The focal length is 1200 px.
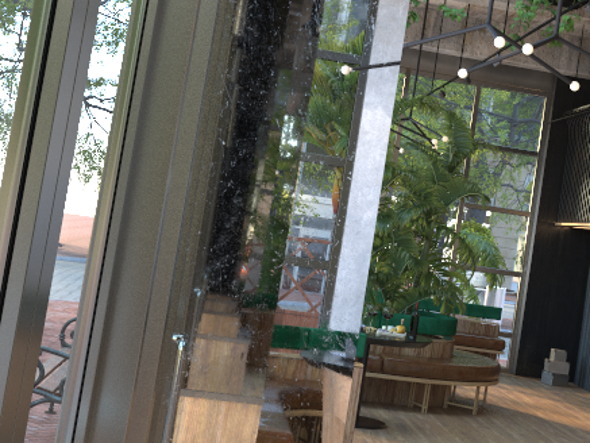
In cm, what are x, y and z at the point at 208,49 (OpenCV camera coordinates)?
(-17, -34, 237)

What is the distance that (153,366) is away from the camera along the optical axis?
2.37 m

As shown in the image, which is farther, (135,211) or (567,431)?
(567,431)

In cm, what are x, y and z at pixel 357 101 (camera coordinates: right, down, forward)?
(13, -24, 245)

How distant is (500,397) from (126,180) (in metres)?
11.8

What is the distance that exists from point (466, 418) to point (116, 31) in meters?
10.2

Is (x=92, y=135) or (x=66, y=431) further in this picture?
(x=66, y=431)

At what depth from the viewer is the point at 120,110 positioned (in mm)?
1466

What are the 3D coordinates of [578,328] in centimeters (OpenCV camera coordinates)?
(375, 143, 1565)

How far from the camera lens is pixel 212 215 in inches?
95.9

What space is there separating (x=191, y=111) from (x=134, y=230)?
764mm

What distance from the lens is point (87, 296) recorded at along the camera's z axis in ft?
4.74

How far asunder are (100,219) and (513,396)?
40.2 ft

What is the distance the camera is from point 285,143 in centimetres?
244

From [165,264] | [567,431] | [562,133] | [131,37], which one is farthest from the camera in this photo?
[562,133]

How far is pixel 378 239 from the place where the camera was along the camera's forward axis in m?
12.1

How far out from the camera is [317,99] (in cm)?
245

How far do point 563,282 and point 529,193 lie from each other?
1.27 m

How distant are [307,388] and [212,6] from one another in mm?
782

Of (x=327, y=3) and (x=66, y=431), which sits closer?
(x=66, y=431)

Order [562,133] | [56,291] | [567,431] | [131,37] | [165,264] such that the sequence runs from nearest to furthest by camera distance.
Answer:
[56,291]
[131,37]
[165,264]
[567,431]
[562,133]

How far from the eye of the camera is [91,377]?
5.14ft

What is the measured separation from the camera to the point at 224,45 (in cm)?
244
